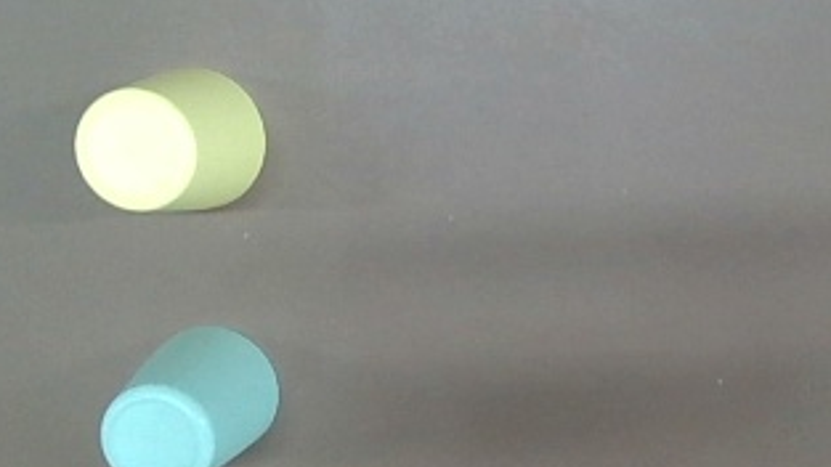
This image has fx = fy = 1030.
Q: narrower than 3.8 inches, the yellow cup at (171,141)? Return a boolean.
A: true
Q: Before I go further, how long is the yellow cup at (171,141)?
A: 3.8 inches
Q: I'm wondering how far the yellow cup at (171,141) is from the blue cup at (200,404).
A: 5.0 inches
